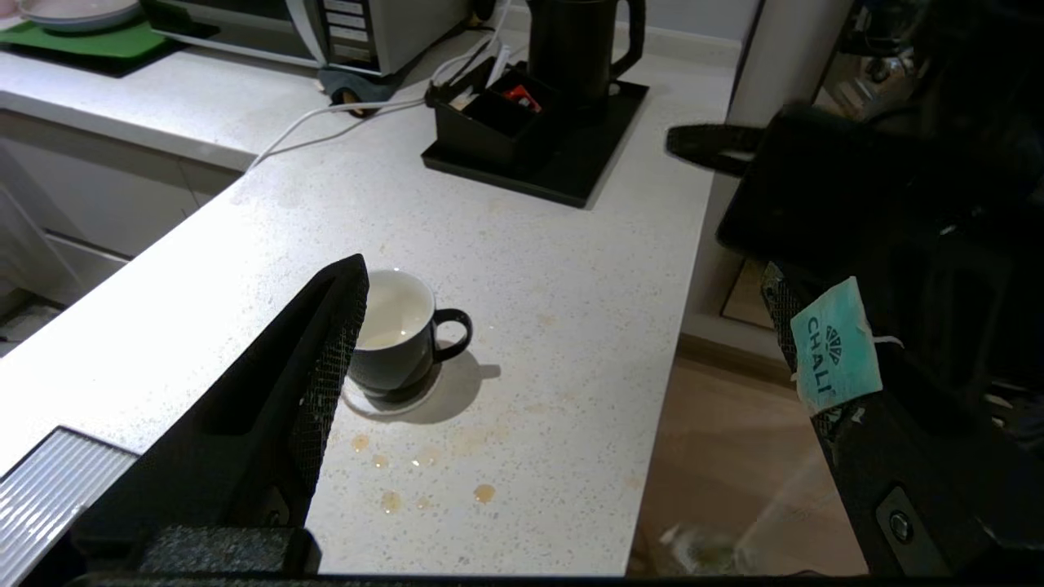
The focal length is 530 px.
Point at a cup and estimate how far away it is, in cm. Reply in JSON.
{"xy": [396, 353], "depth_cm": 41.7}
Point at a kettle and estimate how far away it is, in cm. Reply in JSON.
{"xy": [559, 27], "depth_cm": 71.1}
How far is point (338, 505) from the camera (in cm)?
41.6
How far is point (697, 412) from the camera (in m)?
1.425
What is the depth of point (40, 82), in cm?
88.8
